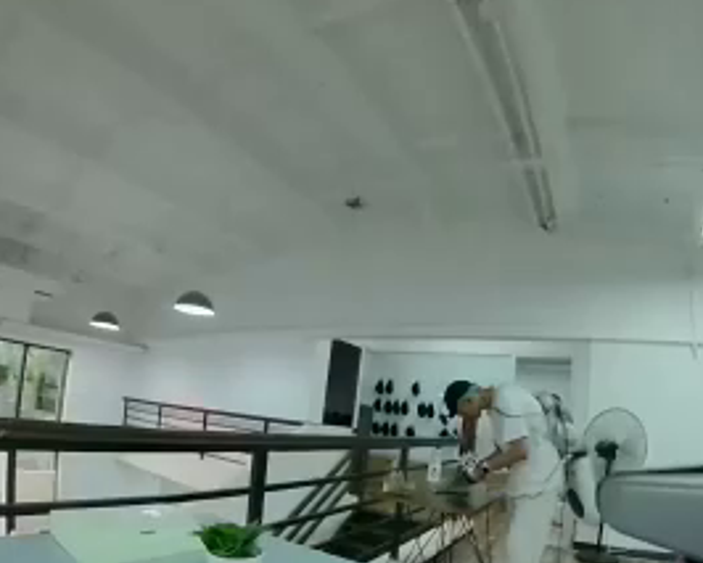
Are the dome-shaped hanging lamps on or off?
On
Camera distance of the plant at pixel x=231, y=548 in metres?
0.60 meters.
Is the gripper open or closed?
I can't tell, because the gripper's jaws aren't clearly visible in this photo.
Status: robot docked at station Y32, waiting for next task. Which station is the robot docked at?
Station Y32
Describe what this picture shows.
A person in a dark cap and white clothes leans over a table in a white room with dark railings, hanging lamps, a standing fan and a small green plant in the foreground.
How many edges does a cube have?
A cube has twelve edges.
